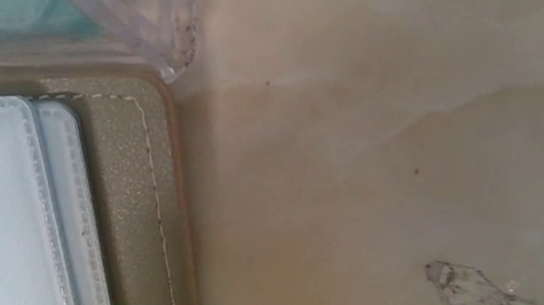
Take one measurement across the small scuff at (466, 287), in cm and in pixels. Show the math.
Real size ~ 1.5 cm
Edges: (429, 280), (534, 301)
Size in the image = sqrt((534 - 429)**2 + (301 - 280)**2) = 107 px
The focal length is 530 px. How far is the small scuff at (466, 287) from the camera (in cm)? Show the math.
Distance = focal length * real size / size in the image = 530 * 1.5 / 107 = 7.4 cm
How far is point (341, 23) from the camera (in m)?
0.072
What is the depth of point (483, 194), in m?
0.074
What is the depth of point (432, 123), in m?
0.073
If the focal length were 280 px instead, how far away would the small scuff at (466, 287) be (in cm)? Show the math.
Distance = focal length * real size / size in the image = 280 * 1.5 / 107 = 3.9 cm
